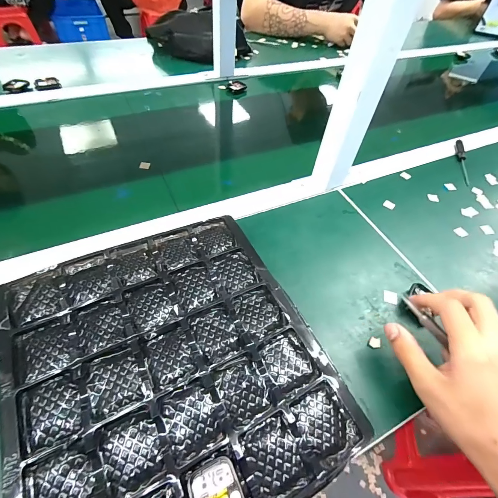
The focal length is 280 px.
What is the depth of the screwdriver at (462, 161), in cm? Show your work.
Edges: (460, 139), (465, 185)
Actual size across the line of sight ≈ 8.8 cm
Size in pixels = √((465 - 460)² + (185 - 139)²) = 46 px
Distance from the camera = focal length × actual size / size in pixels = 280 × 8.8 / 46 = 53.6 cm
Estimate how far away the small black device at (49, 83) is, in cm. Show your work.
Edges: (34, 87), (61, 84)
Actual size across the line of sight ≈ 5.8 cm
Size in pixels = √((61 - 34)² + (87 - 84)²) = 27 px
Distance from the camera = focal length × actual size / size in pixels = 280 × 5.8 / 27 = 60.1 cm
